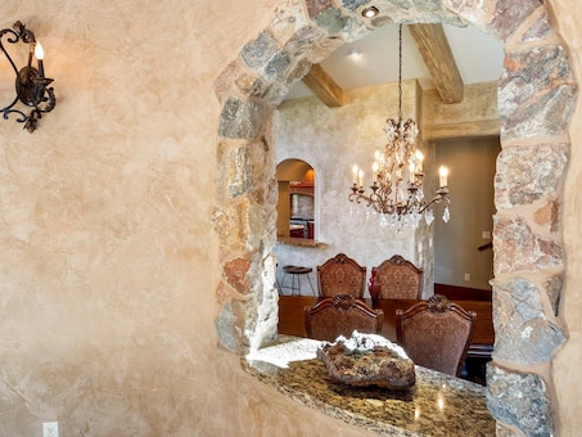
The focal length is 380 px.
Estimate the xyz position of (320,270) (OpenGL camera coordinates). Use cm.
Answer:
(28, -47, -348)

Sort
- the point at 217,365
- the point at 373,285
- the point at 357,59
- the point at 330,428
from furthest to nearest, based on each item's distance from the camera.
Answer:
the point at 357,59 → the point at 373,285 → the point at 217,365 → the point at 330,428

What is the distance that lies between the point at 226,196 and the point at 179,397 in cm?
92

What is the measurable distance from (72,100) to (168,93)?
1.51ft

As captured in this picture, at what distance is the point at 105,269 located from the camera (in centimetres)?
177

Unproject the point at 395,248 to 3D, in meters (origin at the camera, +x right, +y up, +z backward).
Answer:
(1.27, -0.36, -4.51)

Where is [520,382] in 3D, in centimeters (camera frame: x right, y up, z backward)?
(63, -44, -101)

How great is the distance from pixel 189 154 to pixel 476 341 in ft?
6.95

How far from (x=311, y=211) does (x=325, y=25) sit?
8.20 metres

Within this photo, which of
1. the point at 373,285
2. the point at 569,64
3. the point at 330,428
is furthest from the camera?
the point at 373,285

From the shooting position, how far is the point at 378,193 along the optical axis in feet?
11.6

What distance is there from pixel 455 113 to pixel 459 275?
3049 millimetres

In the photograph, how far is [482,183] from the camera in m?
6.07

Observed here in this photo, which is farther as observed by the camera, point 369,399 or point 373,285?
point 373,285

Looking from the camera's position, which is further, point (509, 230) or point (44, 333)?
point (44, 333)

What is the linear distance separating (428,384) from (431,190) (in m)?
4.07

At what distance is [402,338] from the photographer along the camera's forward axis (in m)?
2.03

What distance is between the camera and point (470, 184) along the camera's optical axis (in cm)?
618

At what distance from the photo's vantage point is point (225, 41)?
5.04 feet

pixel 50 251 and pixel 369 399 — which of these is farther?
pixel 50 251

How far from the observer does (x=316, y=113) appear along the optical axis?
500 centimetres

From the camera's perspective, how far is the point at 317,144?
5.02 meters

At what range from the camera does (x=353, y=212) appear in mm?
4737
